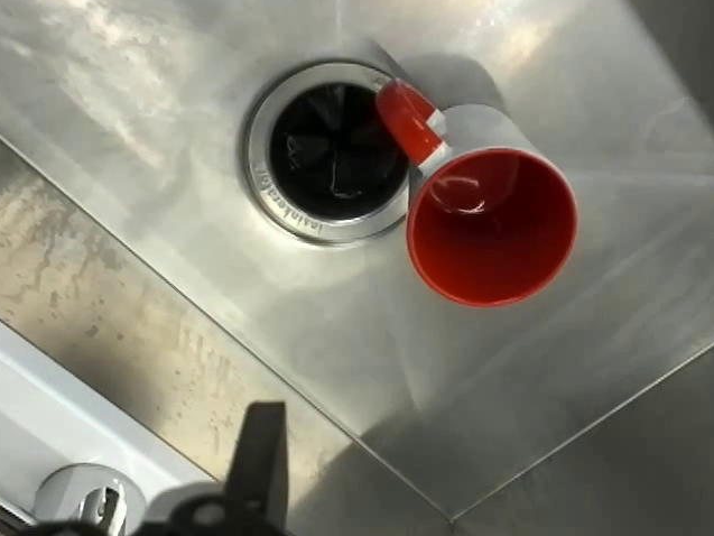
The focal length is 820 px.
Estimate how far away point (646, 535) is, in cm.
52.8
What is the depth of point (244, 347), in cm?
58.1
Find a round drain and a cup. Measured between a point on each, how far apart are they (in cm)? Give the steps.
Round drain: pixel (328, 167), depth: about 51.8 cm
Cup: pixel (492, 199), depth: about 50.4 cm
Gap in the image plane: about 10.3 cm
Depth gap = 51.8 - 50.4 = 1.4 cm
Total distance = sqrt(gap in the image plane^2 + depth gap^2) = sqrt(10.3^2 + 1.4^2) = 10.4 cm
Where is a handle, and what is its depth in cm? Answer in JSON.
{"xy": [413, 117], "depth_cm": 40.9}
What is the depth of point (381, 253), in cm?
54.8
